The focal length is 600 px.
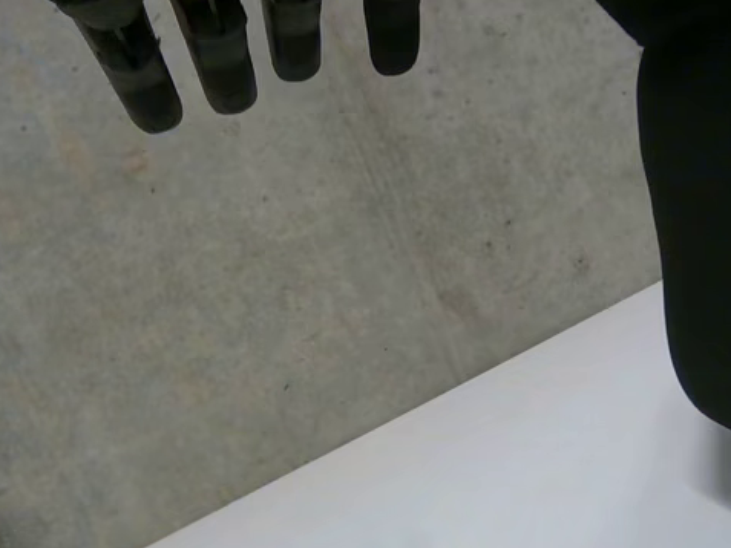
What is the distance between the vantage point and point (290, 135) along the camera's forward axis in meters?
0.717

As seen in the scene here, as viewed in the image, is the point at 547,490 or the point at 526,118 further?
the point at 526,118

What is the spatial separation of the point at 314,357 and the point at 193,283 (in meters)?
0.166

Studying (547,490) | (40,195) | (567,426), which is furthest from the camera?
(40,195)

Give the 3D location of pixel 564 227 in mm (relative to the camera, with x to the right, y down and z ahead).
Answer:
(267, -62, 789)

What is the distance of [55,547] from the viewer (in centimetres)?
70.6

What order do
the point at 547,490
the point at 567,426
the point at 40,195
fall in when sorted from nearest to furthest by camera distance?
the point at 547,490 → the point at 567,426 → the point at 40,195

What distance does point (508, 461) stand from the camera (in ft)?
1.808

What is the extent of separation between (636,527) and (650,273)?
0.504 metres

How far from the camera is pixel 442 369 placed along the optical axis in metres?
0.773

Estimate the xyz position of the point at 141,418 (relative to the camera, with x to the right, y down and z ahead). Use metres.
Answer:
(-0.258, 0.168, 0.712)

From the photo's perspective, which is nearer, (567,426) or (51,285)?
(567,426)

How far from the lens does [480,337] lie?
0.779 meters

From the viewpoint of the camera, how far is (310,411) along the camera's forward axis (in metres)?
0.746

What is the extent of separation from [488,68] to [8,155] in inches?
21.84

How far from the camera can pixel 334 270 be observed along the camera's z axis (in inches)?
29.07

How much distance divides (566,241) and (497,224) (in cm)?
10.3

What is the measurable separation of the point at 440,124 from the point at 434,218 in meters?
0.116

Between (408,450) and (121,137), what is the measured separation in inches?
18.46

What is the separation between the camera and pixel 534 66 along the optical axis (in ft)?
2.505

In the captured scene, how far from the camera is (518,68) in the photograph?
2.493ft

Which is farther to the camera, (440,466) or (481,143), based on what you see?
(481,143)

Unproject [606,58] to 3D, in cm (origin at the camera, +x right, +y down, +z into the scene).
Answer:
(32.0, -28.6, 78.0)
